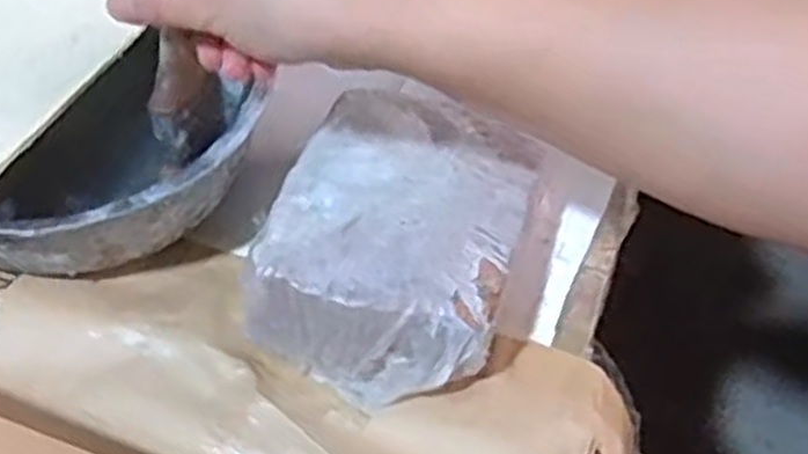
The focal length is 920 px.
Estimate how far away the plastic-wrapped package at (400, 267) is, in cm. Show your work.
Endpoints: (476, 115), (335, 391)
Physical size: about 15.1 cm
Size in pixels = sqrt((476 - 335)^2 + (391 - 115)^2) = 310 px
Depth = focal length * physical size / size in pixels = 920 * 15.1 / 310 = 44.8 cm
